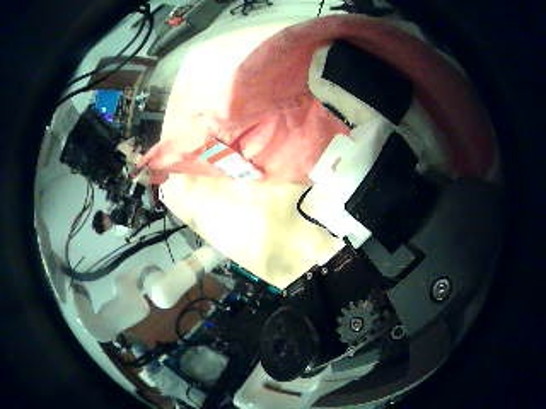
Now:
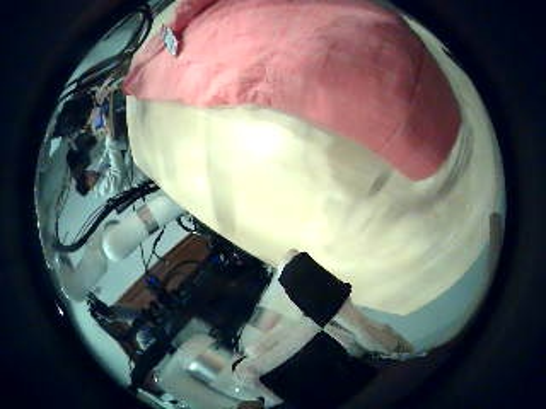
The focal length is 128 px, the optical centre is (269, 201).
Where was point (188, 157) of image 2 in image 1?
[269, 237]
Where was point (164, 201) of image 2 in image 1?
[213, 253]
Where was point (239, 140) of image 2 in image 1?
[320, 244]
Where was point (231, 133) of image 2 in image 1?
[316, 239]
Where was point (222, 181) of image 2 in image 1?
[297, 258]
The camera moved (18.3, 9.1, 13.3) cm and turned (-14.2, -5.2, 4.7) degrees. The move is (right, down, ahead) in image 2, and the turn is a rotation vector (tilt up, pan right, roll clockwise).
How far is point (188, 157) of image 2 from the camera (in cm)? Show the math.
Same point in image 1: (269, 237)
Lens distortion: too large to triangulate
Estimated depth ≈ 20.5 cm
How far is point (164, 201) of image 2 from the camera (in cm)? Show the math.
Same point in image 1: (213, 253)
Lens distortion: too large to triangulate
Estimated depth ≈ 34.5 cm
